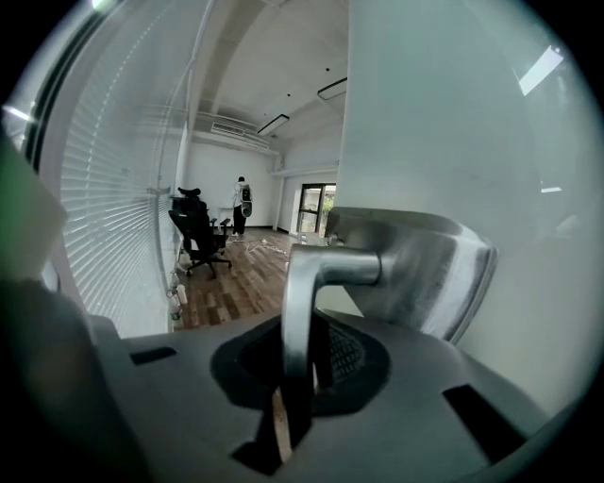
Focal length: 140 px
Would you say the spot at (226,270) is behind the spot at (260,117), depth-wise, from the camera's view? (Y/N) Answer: N.
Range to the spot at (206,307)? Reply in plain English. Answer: 1.22 m or so.
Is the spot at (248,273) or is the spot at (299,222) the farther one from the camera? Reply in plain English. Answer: The spot at (299,222).
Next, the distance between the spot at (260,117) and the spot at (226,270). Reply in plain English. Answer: Roughly 3.92 m in a straight line.
